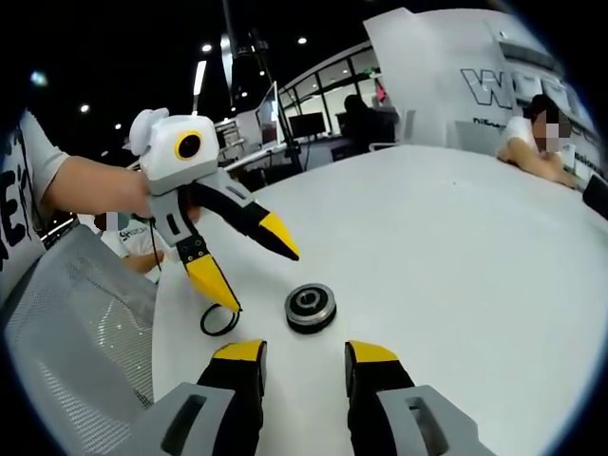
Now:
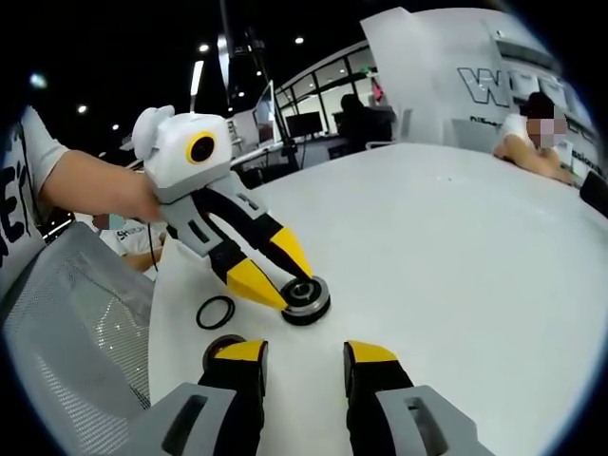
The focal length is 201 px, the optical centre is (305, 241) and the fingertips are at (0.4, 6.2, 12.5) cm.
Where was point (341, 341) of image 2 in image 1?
[343, 342]
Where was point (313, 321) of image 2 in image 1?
[319, 329]
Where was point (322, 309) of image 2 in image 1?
[328, 318]
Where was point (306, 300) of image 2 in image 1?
[312, 309]
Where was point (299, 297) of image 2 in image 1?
[305, 306]
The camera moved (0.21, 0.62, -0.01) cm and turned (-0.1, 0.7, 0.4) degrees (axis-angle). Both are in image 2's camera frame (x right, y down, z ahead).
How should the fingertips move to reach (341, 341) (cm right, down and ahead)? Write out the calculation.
Same point in image 1: (343, 342)
Lens distortion: small
Corrected for the turn = (343, 342) rotated by (0.1, -0.7, -0.4) degrees = (341, 341)
Disparity in x = 341 - 341 = 0 px, too small to triangulate
Estimated depth: about 13.2 cm
Right of the camera: about 2.6 cm
Down from the camera: about 7.3 cm
From the fingertips = (right, down, depth) - fingertips = (2.6, 7.3, 13.2) - (0.4, 6.2, 12.5) = (2.2, 1.1, 0.7) cm
Would closing now pinch that exact spot? maybe
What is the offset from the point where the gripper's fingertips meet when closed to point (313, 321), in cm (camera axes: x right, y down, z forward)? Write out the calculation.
Same point in image 1: (319, 329)
Lens distortion: small
Corrected for the turn = (319, 329) rotated by (0.1, -0.7, -0.4) degrees = (317, 328)
Disparity in y = 328 - 321 = 7 px, too small to triangulate
Estimated depth: about 15.1 cm
Right of the camera: about 0.6 cm
Down from the camera: about 6.3 cm
From the fingertips = (right, down, depth) - fingertips = (0.6, 6.3, 15.1) - (0.4, 6.2, 12.5) = (0.2, 0.1, 2.6) cm
Would closing now pinch that exact spot? no
